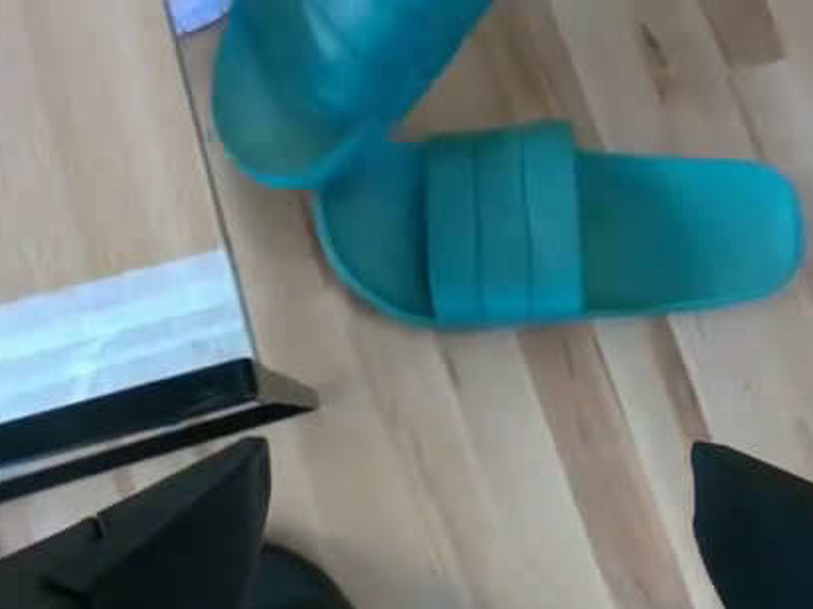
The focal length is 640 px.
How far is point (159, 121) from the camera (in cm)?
21.4
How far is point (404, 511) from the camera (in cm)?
35.0
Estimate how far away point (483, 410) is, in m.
0.36
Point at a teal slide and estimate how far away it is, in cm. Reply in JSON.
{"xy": [493, 228], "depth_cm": 31.3}
